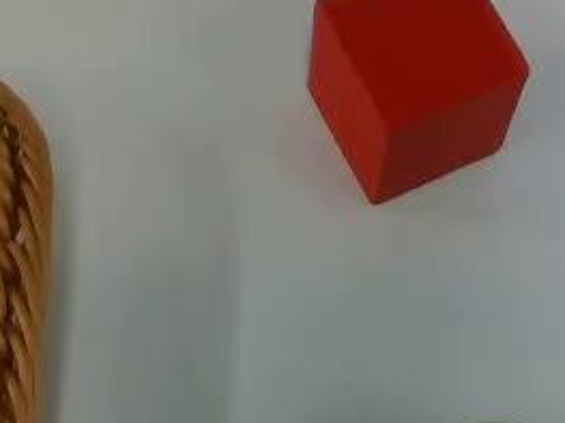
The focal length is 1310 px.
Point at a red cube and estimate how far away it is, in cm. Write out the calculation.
Location: (415, 61)
Opposite edges: (325, 115), (503, 26)
Apparent size = √((503 − 325)² + (115 − 26)²) = 199 px
Actual size ≈ 6.3 cm
Distance from the camera = focal length × actual size / apparent size = 1310 × 6.3 / 199 = 41.5 cm
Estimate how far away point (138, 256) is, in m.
0.414
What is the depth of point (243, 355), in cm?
40.3
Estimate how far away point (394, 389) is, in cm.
40.0
